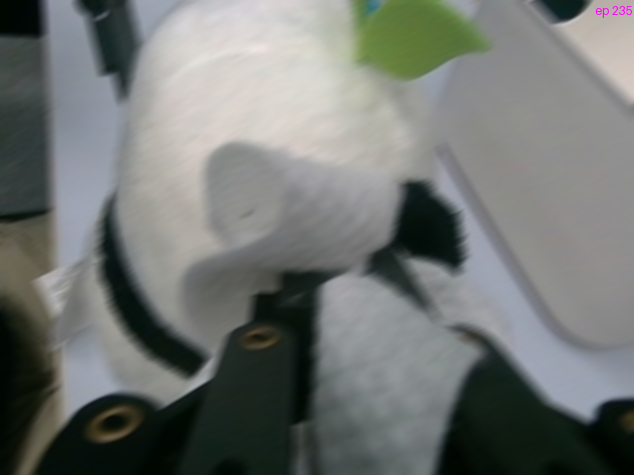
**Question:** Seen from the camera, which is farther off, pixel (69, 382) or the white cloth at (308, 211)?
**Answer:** pixel (69, 382)

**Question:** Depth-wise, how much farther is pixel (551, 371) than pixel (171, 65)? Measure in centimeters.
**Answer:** 17.1

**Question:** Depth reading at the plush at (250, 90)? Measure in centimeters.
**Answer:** 12.2

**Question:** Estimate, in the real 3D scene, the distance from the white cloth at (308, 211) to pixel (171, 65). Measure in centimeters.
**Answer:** 7.0

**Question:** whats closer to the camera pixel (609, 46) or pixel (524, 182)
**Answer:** pixel (524, 182)

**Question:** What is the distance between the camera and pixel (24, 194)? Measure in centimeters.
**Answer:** 109.1

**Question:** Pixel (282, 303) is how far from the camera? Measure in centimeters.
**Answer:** 8.3

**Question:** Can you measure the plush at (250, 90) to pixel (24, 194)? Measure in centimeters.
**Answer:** 123.1

